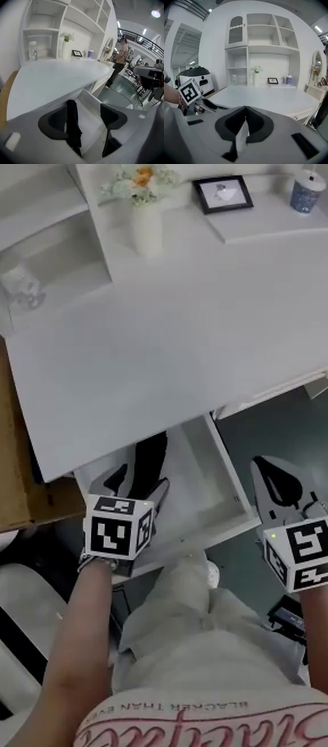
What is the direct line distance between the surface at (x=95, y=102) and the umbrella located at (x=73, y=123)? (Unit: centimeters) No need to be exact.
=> 18 cm
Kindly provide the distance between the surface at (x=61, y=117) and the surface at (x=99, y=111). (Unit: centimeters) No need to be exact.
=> 30 cm
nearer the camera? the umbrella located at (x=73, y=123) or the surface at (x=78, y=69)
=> the umbrella located at (x=73, y=123)
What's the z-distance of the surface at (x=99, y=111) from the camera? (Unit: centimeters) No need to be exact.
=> 29 cm
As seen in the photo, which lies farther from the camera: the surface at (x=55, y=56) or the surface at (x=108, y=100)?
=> the surface at (x=108, y=100)
